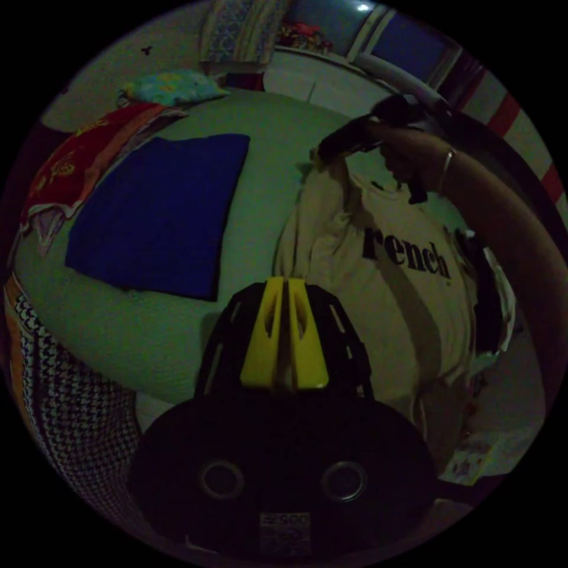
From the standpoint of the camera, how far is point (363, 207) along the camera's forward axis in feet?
1.063

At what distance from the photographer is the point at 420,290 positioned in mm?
304

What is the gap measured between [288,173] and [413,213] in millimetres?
408

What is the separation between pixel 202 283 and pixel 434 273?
51.8 cm

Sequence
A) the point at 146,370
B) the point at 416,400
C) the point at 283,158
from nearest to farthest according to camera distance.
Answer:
the point at 146,370 → the point at 416,400 → the point at 283,158

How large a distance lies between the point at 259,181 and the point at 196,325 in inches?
10.29

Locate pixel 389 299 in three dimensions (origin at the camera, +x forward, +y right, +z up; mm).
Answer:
(276, 193, -17)

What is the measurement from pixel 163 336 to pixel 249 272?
0.489 feet

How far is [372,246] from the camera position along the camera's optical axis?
0.984 ft

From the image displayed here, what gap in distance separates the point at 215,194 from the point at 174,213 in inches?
2.66

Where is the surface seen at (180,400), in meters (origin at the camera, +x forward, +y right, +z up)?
(0.180, -0.152, -0.159)

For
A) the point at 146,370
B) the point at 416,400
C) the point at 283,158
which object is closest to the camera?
the point at 146,370

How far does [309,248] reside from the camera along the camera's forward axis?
251 mm

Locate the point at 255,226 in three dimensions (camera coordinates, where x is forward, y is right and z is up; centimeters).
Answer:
(24.2, -4.7, 9.7)

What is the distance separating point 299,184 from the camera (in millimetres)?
285

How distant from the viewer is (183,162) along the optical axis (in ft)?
0.716

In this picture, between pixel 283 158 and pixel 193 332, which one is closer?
pixel 193 332

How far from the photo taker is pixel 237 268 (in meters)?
0.223

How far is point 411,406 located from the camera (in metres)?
0.220

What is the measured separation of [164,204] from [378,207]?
44.8 cm

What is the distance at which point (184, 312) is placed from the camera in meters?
0.194

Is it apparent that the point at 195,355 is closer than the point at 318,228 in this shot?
Yes

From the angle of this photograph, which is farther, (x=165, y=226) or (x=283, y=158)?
(x=283, y=158)
